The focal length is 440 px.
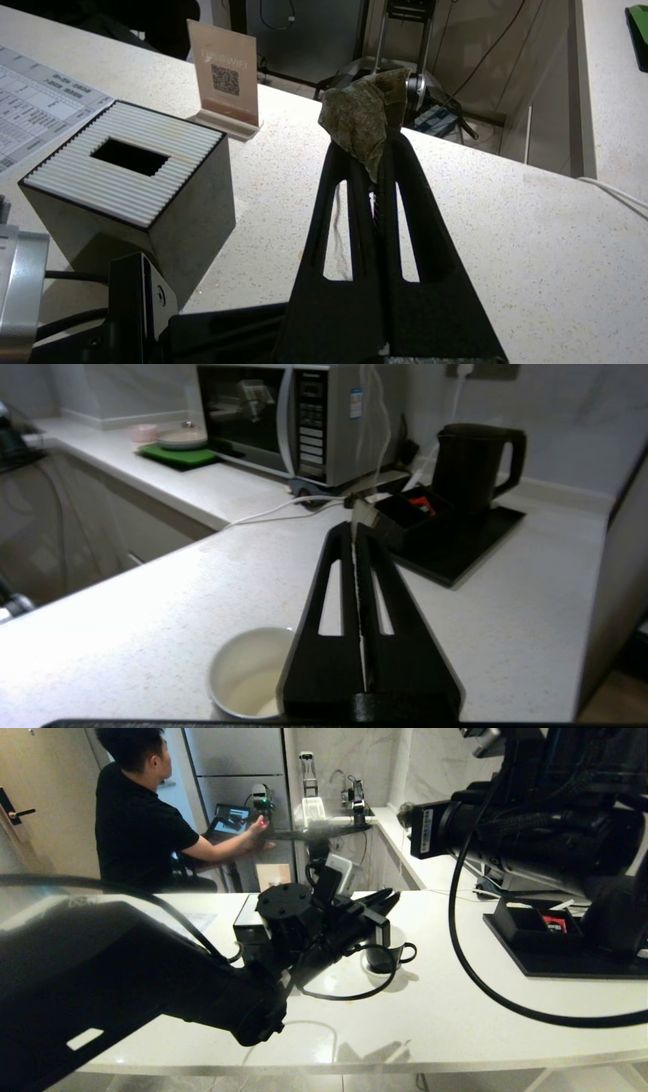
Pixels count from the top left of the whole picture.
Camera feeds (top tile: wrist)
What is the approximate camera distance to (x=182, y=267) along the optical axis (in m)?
0.450

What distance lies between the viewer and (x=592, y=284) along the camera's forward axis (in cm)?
51.2

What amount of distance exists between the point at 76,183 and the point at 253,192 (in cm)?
23.4

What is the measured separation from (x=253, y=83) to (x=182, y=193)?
0.837 feet

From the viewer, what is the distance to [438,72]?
1709 mm

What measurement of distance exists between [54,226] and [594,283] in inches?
23.04

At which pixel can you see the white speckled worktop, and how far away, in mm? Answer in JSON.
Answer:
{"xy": [510, 252], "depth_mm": 540}

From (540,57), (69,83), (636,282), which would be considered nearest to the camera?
(636,282)

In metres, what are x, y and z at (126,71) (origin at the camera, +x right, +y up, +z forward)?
(-0.341, 0.192, 0.757)

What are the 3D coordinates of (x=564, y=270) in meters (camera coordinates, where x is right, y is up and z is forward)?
(0.286, -0.105, 0.524)

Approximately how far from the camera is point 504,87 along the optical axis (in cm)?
162.4

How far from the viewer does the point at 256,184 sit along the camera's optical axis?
60.0cm

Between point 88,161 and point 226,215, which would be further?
point 226,215

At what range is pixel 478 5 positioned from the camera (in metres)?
1.458

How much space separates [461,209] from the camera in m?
0.586

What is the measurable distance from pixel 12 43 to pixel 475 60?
55.23 inches

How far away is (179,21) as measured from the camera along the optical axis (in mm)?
1327

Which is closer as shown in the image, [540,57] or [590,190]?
[590,190]
